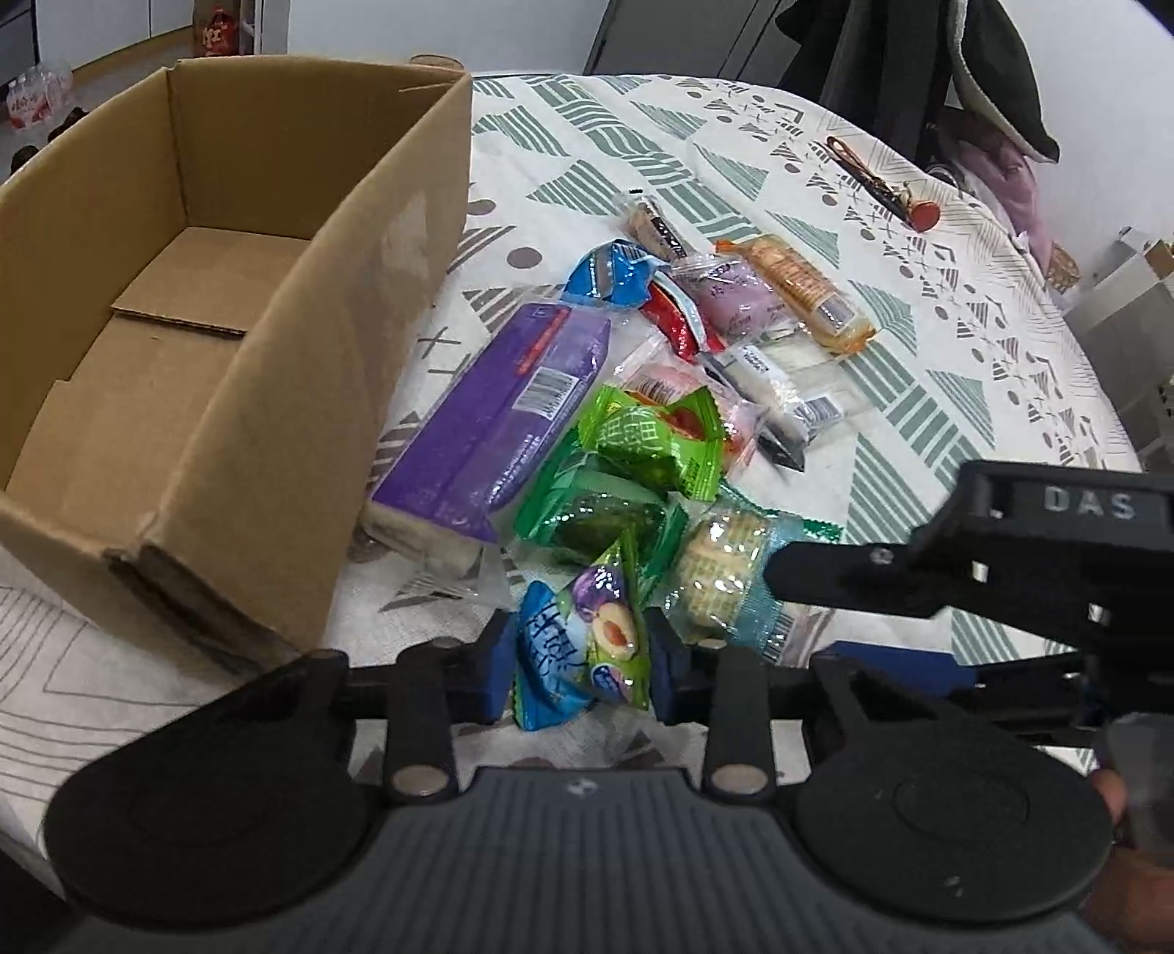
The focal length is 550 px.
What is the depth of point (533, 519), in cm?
15.9
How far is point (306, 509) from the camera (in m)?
0.115
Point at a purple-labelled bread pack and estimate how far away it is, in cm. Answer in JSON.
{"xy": [503, 415], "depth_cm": 17.4}
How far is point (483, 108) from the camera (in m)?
0.319
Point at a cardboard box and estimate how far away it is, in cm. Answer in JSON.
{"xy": [221, 260], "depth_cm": 20.0}
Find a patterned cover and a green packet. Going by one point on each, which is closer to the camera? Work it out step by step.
Patterned cover: pixel (972, 369), depth ≈ 33.4 cm
Green packet: pixel (666, 445), depth ≈ 17.9 cm
Compare the depths: 17.9 < 33.4
Closer to the camera: green packet
